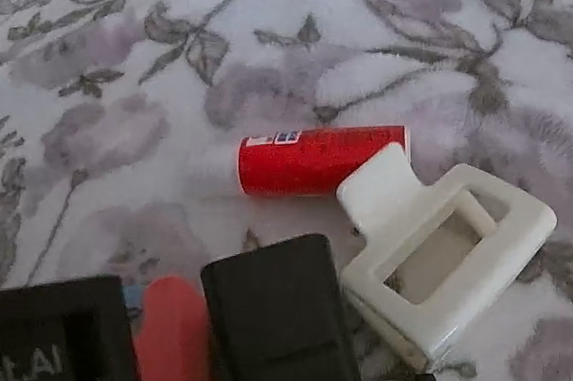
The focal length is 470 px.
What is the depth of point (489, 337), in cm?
12.9
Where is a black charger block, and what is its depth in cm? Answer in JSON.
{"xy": [289, 362], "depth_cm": 9.5}
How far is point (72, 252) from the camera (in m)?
0.159
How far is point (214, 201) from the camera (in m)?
0.159
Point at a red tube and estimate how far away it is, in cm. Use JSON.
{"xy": [316, 161], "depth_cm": 13.7}
